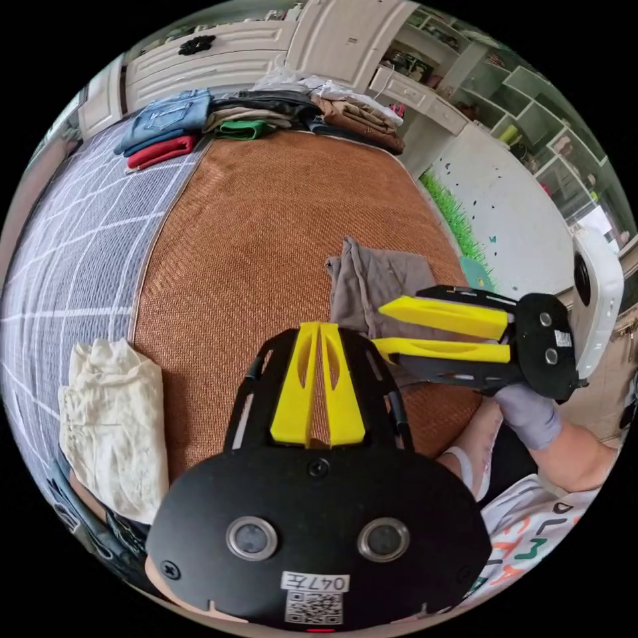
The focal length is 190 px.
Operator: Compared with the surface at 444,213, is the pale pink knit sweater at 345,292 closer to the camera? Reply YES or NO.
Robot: I don't see the pale pink knit sweater anywhere in the frame.
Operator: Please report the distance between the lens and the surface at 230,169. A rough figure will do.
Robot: About 57 cm
